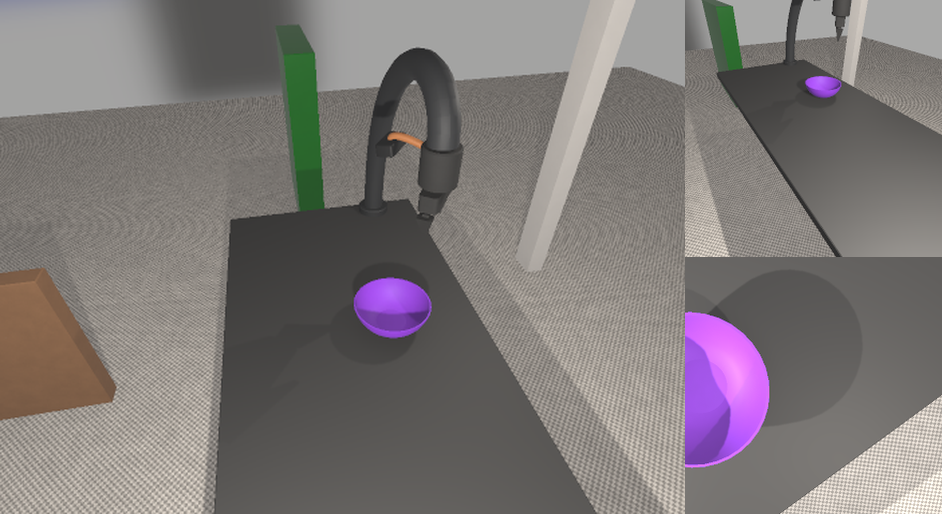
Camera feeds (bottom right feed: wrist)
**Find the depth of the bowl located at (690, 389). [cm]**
About 35.2 cm

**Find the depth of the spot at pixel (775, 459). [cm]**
About 38.9 cm

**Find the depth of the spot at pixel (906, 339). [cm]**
About 40.7 cm

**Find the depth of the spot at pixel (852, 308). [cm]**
About 38.8 cm

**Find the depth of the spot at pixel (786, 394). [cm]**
About 38.3 cm

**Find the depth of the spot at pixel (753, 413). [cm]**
About 34.1 cm

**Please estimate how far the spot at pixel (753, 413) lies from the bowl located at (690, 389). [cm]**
About 8.9 cm

